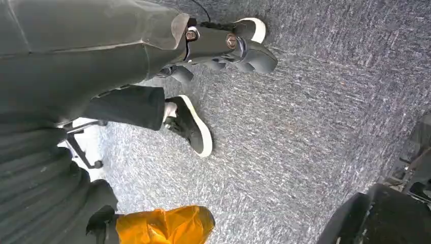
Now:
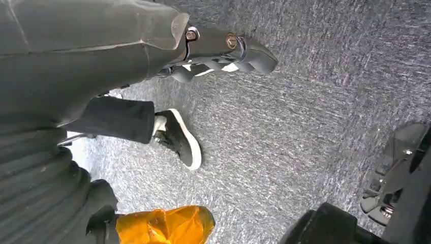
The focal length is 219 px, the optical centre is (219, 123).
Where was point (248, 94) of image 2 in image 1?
[262, 79]
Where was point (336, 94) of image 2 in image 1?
[357, 77]
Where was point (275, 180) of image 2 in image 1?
[289, 167]
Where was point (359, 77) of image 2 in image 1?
[384, 57]
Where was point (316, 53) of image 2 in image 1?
[337, 33]
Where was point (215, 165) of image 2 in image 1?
[227, 152]
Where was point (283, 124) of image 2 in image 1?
[298, 109]
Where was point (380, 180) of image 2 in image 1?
[406, 168]
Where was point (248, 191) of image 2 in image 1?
[260, 179]
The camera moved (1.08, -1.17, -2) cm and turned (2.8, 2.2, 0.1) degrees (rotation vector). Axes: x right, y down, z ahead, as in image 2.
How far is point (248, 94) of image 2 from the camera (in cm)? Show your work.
Same point in image 1: (262, 79)
Lens distortion: small
Corrected for the turn = (262, 79) rotated by (-2.8, -2.2, -0.1) degrees = (253, 90)
Parallax in x = 253 - 248 = 5 px, too small to triangulate
Depth by eye ~ 68.9 cm
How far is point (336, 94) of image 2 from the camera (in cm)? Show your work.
Same point in image 1: (357, 77)
Lens distortion: small
Corrected for the turn = (357, 77) rotated by (-2.8, -2.2, -0.1) degrees = (344, 89)
Parallax in x = 344 - 336 = 8 px, too small to triangulate
Depth by eye ~ 53.5 cm
